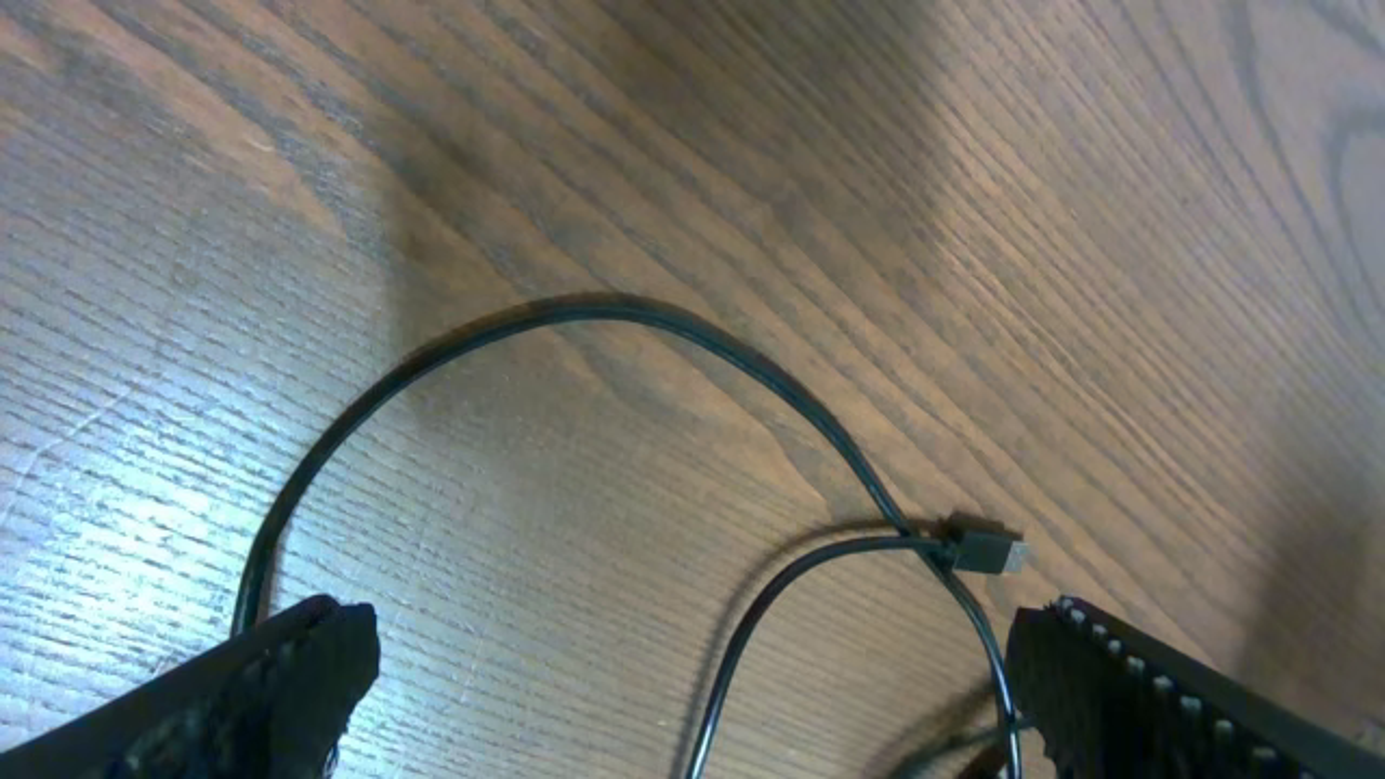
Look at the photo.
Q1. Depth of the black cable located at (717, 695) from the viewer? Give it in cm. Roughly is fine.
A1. 23

